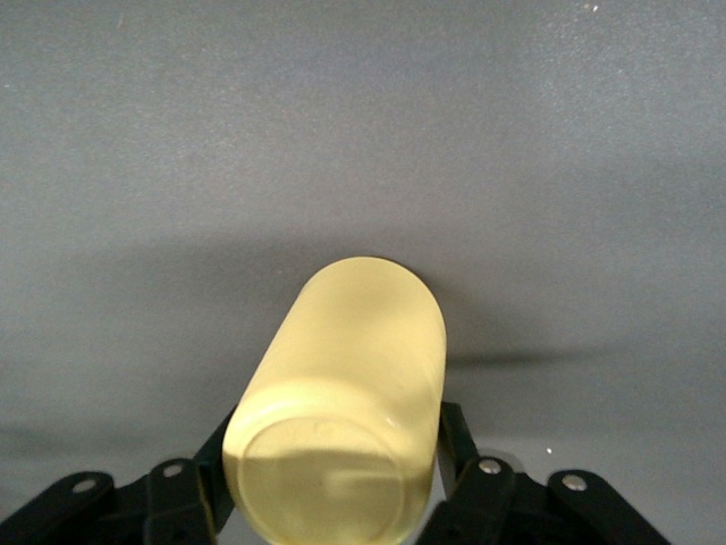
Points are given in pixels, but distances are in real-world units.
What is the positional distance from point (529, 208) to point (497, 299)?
0.126 feet

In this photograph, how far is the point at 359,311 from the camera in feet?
0.47

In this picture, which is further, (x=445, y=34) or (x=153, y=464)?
(x=153, y=464)

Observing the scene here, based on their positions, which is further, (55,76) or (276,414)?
(55,76)

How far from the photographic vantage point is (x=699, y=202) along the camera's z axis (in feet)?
0.53

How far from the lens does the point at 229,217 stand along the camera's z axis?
7.40 inches

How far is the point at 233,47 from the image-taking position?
6.66 inches

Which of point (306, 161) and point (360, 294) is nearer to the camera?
point (360, 294)

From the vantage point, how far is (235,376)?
20.9 centimetres

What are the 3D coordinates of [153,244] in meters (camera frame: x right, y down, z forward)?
(-0.096, -0.013, 0.197)

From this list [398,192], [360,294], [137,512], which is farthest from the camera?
[398,192]

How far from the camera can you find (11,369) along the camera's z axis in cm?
22.8

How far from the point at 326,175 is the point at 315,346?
0.08m

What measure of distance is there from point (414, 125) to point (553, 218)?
64 mm

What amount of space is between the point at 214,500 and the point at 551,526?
0.09 metres

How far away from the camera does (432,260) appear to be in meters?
0.18

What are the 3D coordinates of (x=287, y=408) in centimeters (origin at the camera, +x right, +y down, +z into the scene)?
(-2.0, 3.3, 10.9)

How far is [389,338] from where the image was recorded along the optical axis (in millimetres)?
134

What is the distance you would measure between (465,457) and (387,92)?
12.9cm

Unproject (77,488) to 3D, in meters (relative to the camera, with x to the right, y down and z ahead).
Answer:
(-0.067, 0.050, 0.102)

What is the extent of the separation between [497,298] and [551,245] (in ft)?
0.10

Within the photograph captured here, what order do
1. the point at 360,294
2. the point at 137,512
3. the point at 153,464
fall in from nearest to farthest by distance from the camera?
the point at 137,512 < the point at 360,294 < the point at 153,464

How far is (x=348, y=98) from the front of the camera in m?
0.17
